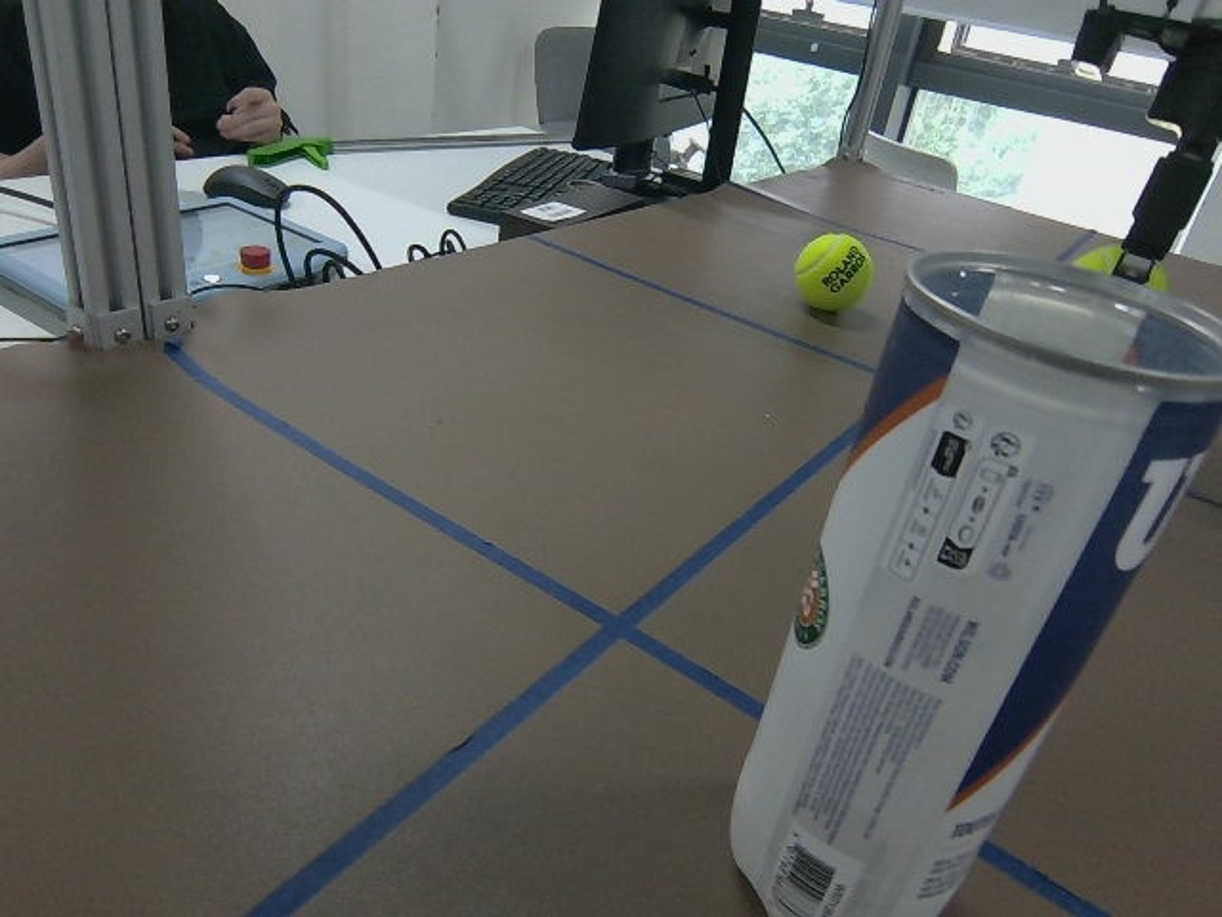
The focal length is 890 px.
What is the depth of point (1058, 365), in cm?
17.6
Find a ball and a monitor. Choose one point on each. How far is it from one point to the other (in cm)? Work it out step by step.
Ball: pixel (833, 268), depth ≈ 77.4 cm
Monitor: pixel (669, 71), depth ≈ 120.5 cm
Gap in the image plane ≈ 38.0 cm
Depth gap = 120.5 - 77.4 = 43.1 cm
Total distance = sqrt(gap in the image plane^2 + depth gap^2) = sqrt(38.0^2 + 43.1^2) = 57.5 cm
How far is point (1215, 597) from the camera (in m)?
0.498
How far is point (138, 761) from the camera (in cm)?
30.6
